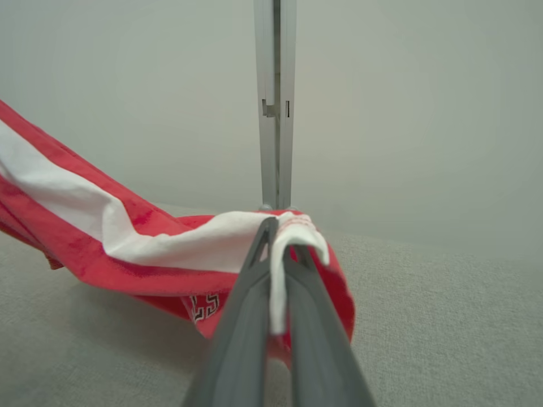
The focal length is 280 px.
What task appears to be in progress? Manipulating a cloth item
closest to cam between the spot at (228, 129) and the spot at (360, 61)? The spot at (360, 61)
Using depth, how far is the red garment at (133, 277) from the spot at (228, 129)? Approx. 56.9 cm
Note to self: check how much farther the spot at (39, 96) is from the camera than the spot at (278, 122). Approx. 14.1 cm
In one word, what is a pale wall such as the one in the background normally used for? Partitioning
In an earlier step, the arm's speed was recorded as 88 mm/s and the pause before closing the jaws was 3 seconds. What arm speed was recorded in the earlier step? The recorded arm speed was 88 mm/s.
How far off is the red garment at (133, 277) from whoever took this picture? Approx. 14.7 cm
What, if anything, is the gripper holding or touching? Red and white fabric
